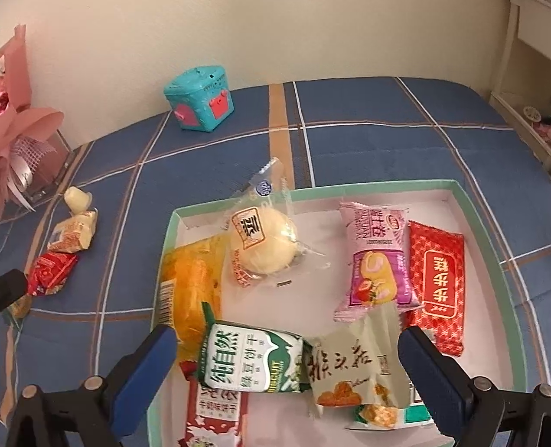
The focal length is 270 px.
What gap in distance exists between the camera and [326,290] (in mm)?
212

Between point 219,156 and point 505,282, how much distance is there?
0.346 meters

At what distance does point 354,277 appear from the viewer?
0.597 feet

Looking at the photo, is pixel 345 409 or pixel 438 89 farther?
pixel 438 89

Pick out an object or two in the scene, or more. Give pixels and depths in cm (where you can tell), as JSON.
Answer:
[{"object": "round bun", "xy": [265, 241], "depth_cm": 19.4}, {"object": "green-rimmed white tray", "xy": [492, 246]}, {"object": "pink packet", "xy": [375, 263], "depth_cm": 17.9}, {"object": "green biscuit pack", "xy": [249, 358], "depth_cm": 14.5}, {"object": "red packet", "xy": [438, 281], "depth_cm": 18.8}]

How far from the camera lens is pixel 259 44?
386 millimetres

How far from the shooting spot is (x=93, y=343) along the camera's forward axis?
214 mm

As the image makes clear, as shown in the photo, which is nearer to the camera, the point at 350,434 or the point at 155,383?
the point at 155,383

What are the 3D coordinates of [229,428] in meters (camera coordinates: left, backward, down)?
(0.033, -0.139, 0.137)

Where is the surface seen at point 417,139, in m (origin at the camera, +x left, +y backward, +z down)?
(-0.187, -0.308, -0.116)

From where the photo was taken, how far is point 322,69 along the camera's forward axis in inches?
16.71

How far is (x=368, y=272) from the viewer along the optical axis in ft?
0.584

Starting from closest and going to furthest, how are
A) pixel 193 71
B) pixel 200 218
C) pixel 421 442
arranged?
pixel 421 442 → pixel 200 218 → pixel 193 71

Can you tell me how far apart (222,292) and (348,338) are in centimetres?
11.8

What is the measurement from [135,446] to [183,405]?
7.3cm

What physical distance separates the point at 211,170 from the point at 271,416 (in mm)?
274

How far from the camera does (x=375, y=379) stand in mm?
127

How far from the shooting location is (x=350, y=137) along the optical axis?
12.61 inches
